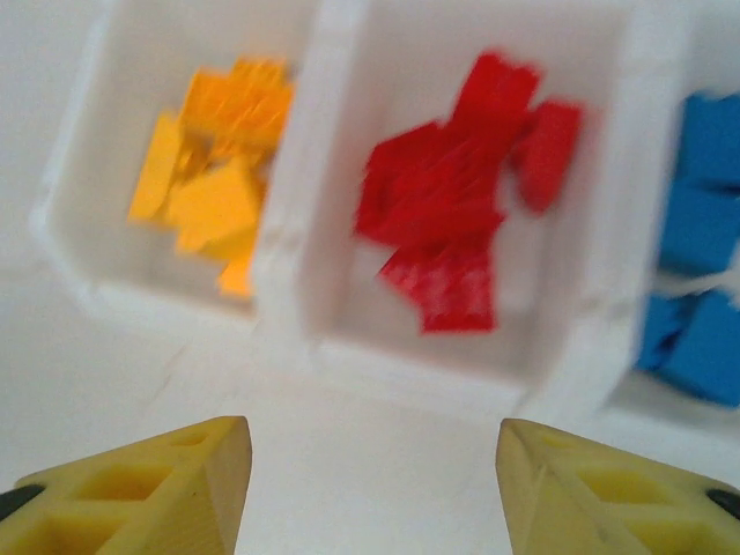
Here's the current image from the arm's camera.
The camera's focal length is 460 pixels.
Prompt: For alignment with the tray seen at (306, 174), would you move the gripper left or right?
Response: Left.

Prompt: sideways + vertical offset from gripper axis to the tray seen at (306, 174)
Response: You'd move 2.6 cm left and 2.8 cm up.

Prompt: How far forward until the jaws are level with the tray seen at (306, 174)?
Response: 11.0 cm along the approach axis.

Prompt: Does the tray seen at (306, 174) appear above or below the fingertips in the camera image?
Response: The tray seen at (306, 174) appears above the fingertips in the camera image.

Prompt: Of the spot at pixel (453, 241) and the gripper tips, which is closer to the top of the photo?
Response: The spot at pixel (453, 241) is closer to the top edge than the gripper tips.

